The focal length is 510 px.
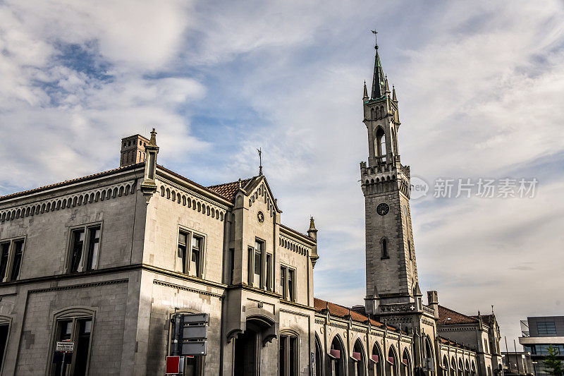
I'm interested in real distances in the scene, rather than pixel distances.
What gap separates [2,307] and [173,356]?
511 inches

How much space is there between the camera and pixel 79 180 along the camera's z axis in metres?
25.5

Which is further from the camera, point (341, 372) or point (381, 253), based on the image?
point (381, 253)

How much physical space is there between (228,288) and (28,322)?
32.0ft

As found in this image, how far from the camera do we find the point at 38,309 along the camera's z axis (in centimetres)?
2438

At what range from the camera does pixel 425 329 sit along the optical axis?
6538 centimetres

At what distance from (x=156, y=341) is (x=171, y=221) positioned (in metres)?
5.59

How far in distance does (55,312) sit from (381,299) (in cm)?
5126

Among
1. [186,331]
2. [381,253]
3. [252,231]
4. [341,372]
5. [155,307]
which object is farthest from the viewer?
[381,253]

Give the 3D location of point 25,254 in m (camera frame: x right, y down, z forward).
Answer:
(-13.17, 3.41, 26.17)

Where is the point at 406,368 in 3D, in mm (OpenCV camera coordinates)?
(13955, 20241, 57125)

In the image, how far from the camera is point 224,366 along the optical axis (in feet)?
83.9

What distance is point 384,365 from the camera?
50.0 metres

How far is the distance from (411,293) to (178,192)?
4875 centimetres

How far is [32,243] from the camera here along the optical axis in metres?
26.1

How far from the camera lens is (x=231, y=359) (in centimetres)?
2625

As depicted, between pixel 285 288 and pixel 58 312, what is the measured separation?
14.2 m

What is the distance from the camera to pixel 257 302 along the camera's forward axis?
28.2m

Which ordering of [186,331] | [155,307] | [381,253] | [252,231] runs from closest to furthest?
[186,331] < [155,307] < [252,231] < [381,253]

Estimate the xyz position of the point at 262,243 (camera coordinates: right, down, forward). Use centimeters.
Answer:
(-116, 332, 3039)

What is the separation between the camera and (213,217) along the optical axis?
27.5 m

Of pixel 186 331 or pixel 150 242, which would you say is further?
pixel 150 242

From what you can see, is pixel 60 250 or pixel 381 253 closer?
pixel 60 250
